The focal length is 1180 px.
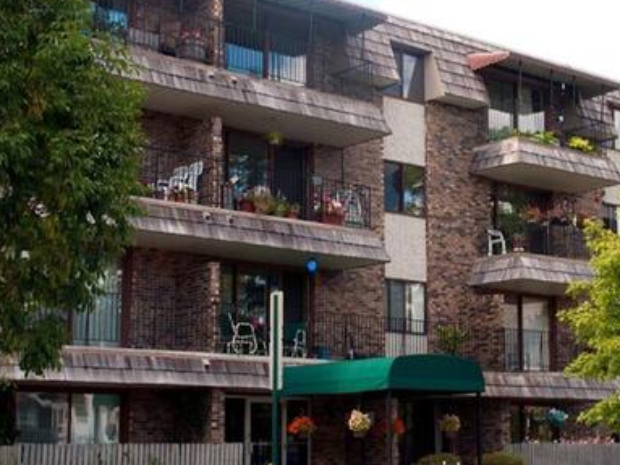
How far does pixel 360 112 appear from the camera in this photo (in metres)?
27.7

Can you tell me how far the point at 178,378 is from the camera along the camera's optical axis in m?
23.7

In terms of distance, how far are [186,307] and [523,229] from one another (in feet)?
38.1

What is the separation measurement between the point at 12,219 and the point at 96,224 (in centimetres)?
99

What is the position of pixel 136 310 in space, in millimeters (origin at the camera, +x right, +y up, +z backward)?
(-3727, -1673, -25566)

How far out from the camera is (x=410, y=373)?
20454mm

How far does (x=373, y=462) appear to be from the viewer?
28.3 metres

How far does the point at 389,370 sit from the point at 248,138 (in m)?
9.44

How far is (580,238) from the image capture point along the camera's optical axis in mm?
34435

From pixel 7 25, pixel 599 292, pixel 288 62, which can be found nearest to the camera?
pixel 7 25

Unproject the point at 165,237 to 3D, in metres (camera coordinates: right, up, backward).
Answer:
(-2.98, -0.10, -24.57)

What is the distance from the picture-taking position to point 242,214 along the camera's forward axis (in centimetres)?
2555

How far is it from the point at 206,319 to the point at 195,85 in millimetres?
4989

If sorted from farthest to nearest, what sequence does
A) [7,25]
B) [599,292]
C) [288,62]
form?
[288,62] → [599,292] → [7,25]

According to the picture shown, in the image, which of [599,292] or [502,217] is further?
[502,217]

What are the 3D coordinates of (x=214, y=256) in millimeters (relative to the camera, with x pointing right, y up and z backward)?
(-2153, -548, -26749)

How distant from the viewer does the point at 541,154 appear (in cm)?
3145

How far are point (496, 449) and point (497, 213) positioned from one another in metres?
6.84

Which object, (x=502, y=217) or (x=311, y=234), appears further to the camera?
(x=502, y=217)

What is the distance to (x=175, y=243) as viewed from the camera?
25393 mm

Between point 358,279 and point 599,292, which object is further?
point 358,279

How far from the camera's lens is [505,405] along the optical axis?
3097cm

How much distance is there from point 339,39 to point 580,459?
40.2 ft
